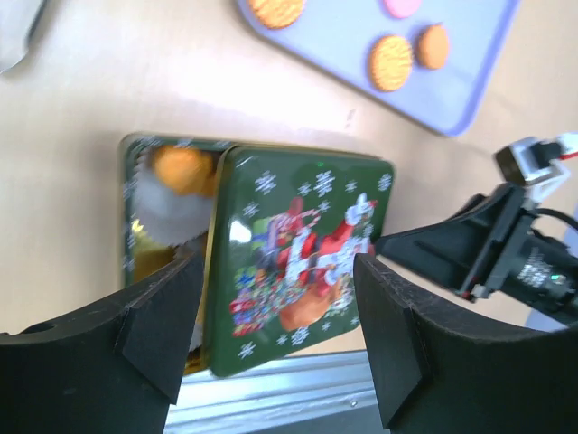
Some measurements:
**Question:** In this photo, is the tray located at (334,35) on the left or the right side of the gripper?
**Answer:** right

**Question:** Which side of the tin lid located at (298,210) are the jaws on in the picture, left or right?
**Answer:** left

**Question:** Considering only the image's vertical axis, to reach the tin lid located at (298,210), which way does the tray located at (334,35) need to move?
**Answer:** down

